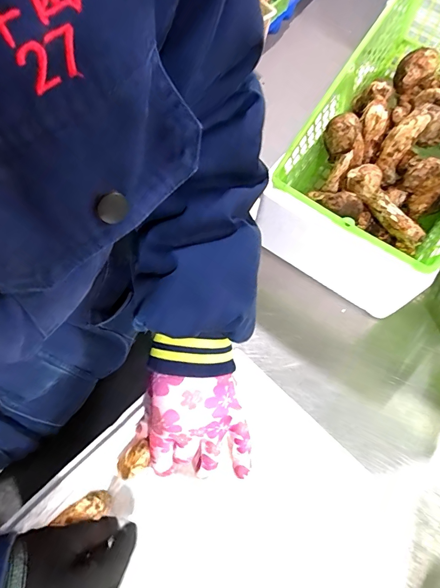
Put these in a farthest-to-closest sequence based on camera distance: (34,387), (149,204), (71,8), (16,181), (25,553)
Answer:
(34,387) > (25,553) > (149,204) > (16,181) > (71,8)

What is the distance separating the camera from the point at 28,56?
0.116 meters

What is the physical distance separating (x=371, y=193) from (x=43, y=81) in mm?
406

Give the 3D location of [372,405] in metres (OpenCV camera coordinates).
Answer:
(0.200, 0.146, 0.487)

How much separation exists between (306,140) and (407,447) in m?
0.402

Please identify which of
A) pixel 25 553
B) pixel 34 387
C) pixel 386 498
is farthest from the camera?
pixel 386 498

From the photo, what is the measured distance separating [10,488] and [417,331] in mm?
561

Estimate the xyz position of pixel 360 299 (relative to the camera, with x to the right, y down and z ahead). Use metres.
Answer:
(0.197, 0.008, 0.521)

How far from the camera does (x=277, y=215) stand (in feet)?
1.584

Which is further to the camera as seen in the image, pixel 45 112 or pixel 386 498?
pixel 386 498

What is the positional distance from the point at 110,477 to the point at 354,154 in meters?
0.471

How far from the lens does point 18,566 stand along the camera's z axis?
9.64 inches

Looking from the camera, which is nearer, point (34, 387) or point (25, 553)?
point (25, 553)

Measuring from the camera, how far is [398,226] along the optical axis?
17.57 inches

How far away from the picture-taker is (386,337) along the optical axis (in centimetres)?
52.1

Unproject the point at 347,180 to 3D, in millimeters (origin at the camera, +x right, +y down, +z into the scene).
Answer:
(160, -142, 465)

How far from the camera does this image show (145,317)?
0.961ft

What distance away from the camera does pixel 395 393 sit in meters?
0.493

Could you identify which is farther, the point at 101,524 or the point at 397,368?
the point at 397,368

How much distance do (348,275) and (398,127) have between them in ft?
0.625

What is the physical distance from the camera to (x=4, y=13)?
107 mm

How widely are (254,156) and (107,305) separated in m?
0.194

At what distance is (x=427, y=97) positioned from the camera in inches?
17.92
